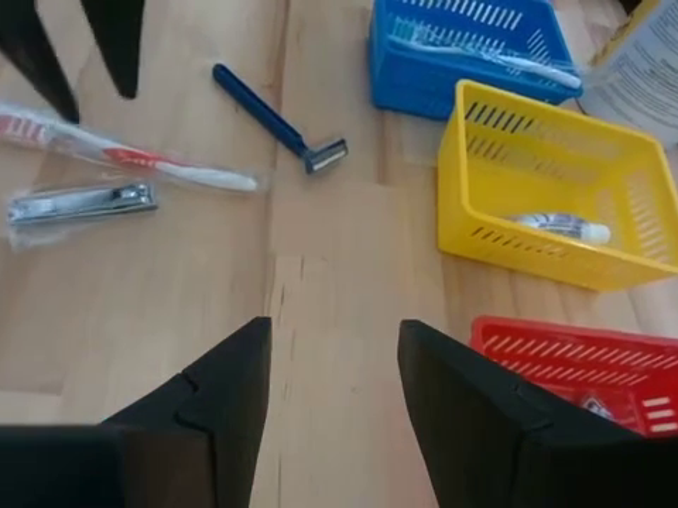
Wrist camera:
From where this photo was taken, how far away is the spot at pixel (137,373) (cm)? Answer in JSON.
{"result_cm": 21.7}
What's the z-distance of the spot at pixel (533,188) from the camera (cm)? Answer in JSON.
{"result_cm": 35.8}
Need depth of the spot at pixel (551,377) from the camera. I need it in cm. Answer in JSON.
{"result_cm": 27.0}
Quick check: how far is the spot at pixel (464,373) from the spot at pixel (533,188) (cm)? Answer in JSON.
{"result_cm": 31.5}
Where along the depth axis is the spot at pixel (533,103), counting from the camera (cm)? Answer in JSON.
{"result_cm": 31.8}
Do you think the spot at pixel (561,160) or the spot at pixel (464,373) is closer to the camera? Answer in JSON.
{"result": "spot at pixel (464,373)"}
Quick one: depth of the spot at pixel (40,198) (cm)? Answer in JSON.
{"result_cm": 23.7}
